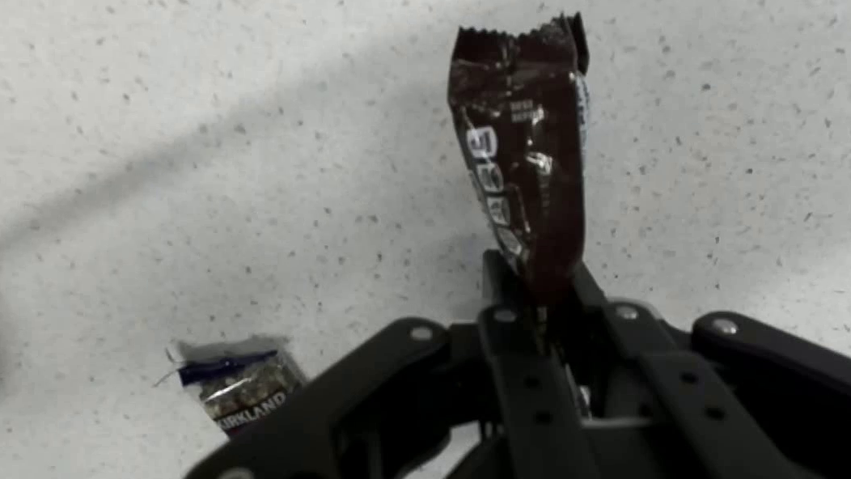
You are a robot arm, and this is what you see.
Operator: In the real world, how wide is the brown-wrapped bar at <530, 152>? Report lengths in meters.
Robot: 0.025 m
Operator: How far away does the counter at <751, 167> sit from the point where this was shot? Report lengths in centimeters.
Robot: 18.8 cm
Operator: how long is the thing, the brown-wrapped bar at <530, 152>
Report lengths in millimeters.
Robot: 53 mm
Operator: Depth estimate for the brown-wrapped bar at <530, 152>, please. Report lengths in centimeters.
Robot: 12.5 cm
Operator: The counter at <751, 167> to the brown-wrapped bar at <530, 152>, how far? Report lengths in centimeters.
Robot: 10.3 cm
